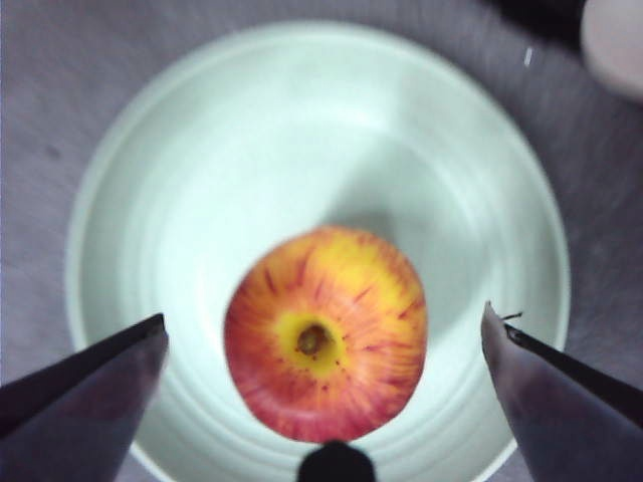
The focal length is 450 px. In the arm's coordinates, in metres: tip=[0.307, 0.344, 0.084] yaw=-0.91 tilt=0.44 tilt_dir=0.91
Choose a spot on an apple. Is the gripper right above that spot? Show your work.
Apple: at (327, 321)
Spot straight below the gripper: (329, 326)
Offset right in the image ≈ 0.000 m
Offset up in the image ≈ 0.002 m
Image right, in the arm's axes = (cos(yaw), sin(yaw)) = (cos(-0.91), sin(-0.91)) = (0.614, -0.790)
Image up, in the arm's axes = (-sin(yaw), cos(yaw)) = (0.790, 0.614)
Move = offset right × image right + offset up × image up = 0.000 × (0.614, -0.790) + 0.002 × (0.790, 0.614) = (0.002, 0.001) m
New position = tip + move = (0.307, 0.344) + (0.002, 0.001) = (0.309, 0.345) m
Length of the move = √(0.002² + 0.001²) = 0.002 m
Lined up (within 0.02 m)? 0.002 < 0.02, so yes
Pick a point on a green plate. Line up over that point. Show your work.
Green plate: at (286, 130)
Spot straight below the gripper: (329, 326)
Offset right in the image ≈ -0.026 m
Offset up in the image ≈ 0.077 m
Image right, in the arm's axes = (cos(yaw), sin(yaw)) = (cos(-0.91), sin(-0.91)) = (0.614, -0.790)
Image up, in the arm's axes = (-sin(yaw), cos(yaw)) = (0.790, 0.614)
Move = offset right × image right + offset up × image up = -0.026 × (0.614, -0.790) + 0.077 × (0.790, 0.614) = (0.045, 0.068) m
New position = tip + move = (0.307, 0.344) + (0.045, 0.068) = (0.352, 0.412) m
Length of the move = √(0.045² + 0.068²) = 0.082 m
Lined up before the move (within 0.02 m)? 0.082 ≥ 0.02, so no
